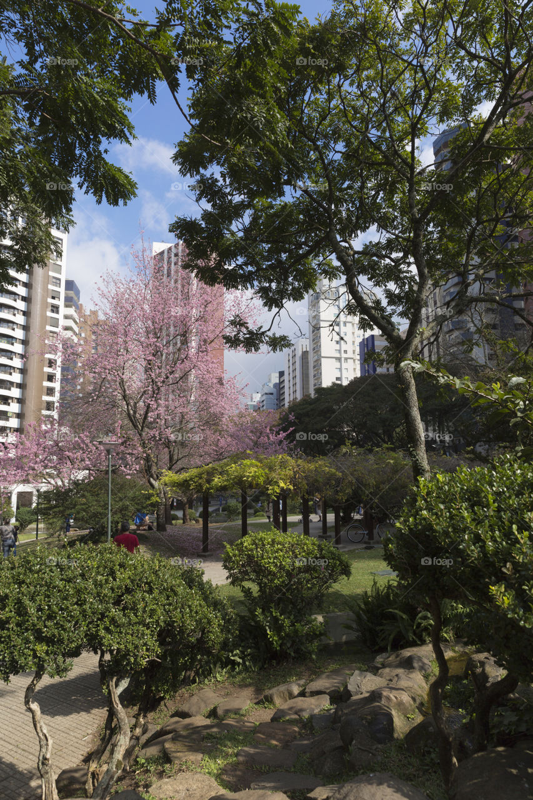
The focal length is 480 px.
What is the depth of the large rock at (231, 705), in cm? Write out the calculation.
Opposite edges: (215, 710), (250, 701)
Real span ≈ 37.3 cm
Span in the image = √((250 - 215)² + (710 - 701)²) = 36 px
Depth = focal length · real span / span in the image = 480 · 37.3 / 36 = 497.3 cm
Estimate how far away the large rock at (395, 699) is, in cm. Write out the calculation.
Opposite edges: (371, 691), (415, 709)
Real span ≈ 40.1 cm
Span in the image = √((415 - 371)² + (709 - 691)²) = 48 px
Depth = focal length · real span / span in the image = 480 · 40.1 / 48 = 401.0 cm
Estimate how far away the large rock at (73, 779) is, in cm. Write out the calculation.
Opposite edges: (55, 781), (86, 781)
Real span ≈ 26.1 cm
Span in the image = 86 - 55 = 31 px
Depth = focal length · real span / span in the image = 480 · 26.1 / 31 = 404.1 cm
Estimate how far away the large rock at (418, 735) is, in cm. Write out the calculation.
Opposite edges: (421, 720), (421, 754)
Real span ≈ 24.7 cm
Span in the image = 754 - 720 = 34 px
Depth = focal length · real span / span in the image = 480 · 24.7 / 34 = 348.7 cm
